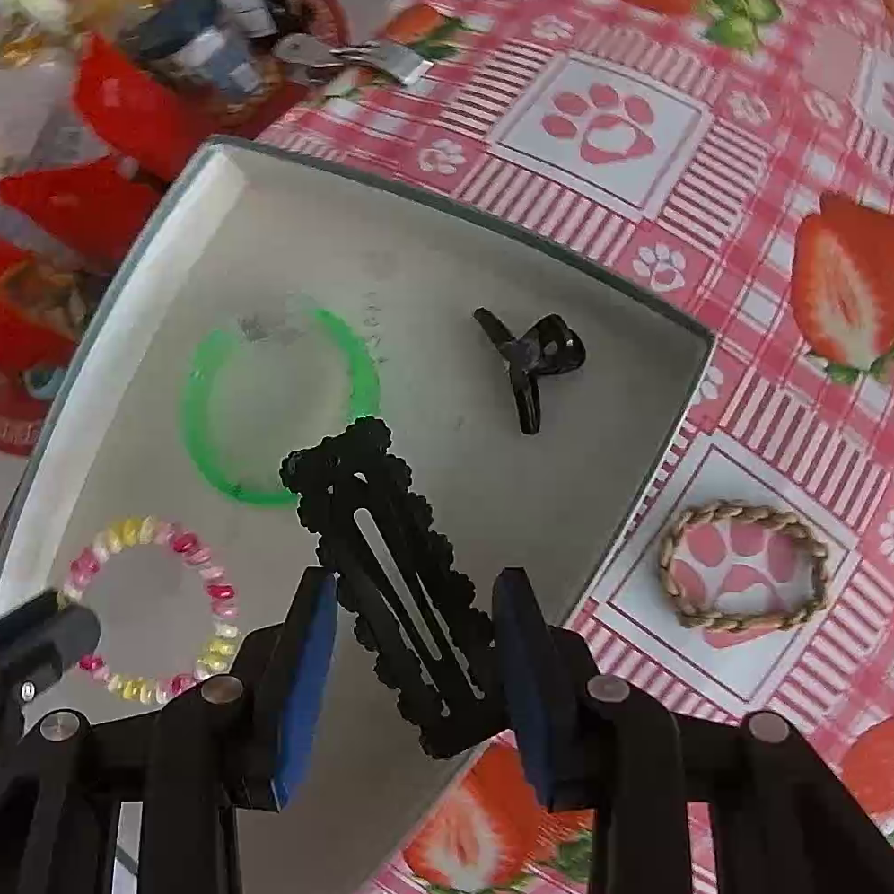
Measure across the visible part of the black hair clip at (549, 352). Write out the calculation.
Actual size ~ 2.4 cm
Edges: (507, 370), (580, 340)
Size in the image = sqrt((580 - 507)**2 + (370 - 340)**2) = 79 px
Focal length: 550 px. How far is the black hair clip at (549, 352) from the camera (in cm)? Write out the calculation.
Distance from the camera = focal length * actual size / size in the image = 550 * 2.4 / 79 = 16.7 cm
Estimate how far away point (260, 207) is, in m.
0.22
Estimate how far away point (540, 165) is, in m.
0.19
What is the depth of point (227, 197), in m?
0.22
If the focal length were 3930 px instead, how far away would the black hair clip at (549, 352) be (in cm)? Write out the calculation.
Distance from the camera = focal length * actual size / size in the image = 3930 * 2.4 / 79 = 119.4 cm
